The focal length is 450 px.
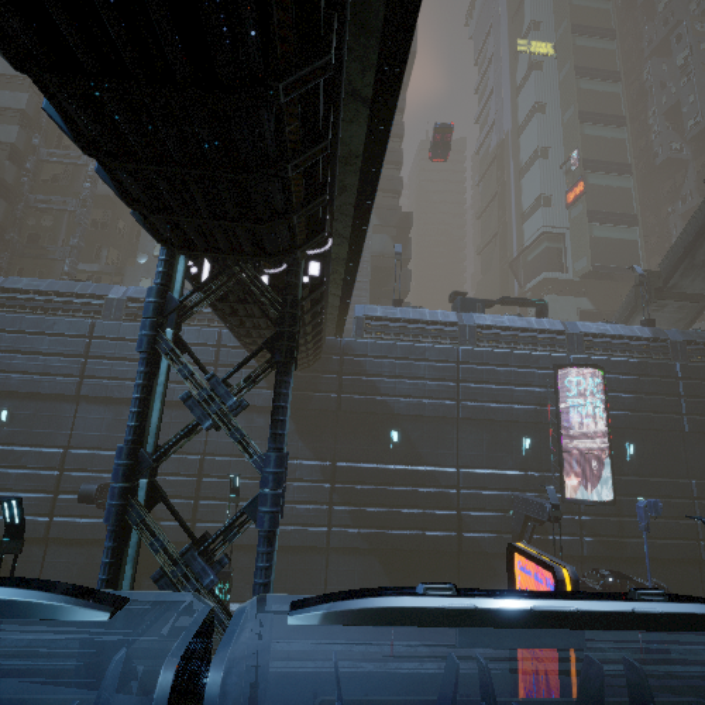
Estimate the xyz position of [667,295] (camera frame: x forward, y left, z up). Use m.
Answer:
(28.37, -20.45, 3.76)

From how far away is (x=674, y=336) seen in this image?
25.1 meters

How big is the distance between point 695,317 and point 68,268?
4542cm

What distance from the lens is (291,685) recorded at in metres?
14.1

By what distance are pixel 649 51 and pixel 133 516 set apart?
7950 centimetres

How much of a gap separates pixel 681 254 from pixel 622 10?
65316mm

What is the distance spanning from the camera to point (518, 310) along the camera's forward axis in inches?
2057

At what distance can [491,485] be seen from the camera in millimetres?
22029

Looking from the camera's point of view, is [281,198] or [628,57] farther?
[628,57]

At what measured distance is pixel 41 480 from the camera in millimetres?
20724

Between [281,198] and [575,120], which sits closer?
[281,198]

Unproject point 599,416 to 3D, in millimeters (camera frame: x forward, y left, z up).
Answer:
(23014, -12680, -3202)

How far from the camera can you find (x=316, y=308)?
12.6m

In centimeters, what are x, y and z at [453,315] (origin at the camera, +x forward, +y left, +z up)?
(2435, -553, 211)

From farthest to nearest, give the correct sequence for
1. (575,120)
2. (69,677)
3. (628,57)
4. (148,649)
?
(628,57)
(575,120)
(148,649)
(69,677)

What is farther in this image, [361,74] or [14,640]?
[14,640]

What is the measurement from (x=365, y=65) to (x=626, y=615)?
25.9ft

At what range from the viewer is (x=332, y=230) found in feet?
37.0

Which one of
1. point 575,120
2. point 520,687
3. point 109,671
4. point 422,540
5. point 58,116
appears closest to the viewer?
point 58,116

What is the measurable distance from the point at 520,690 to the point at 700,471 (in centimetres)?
1897

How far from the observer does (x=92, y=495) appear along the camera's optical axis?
57.0ft

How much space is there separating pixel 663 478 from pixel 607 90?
45.1 m

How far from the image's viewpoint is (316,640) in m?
17.2
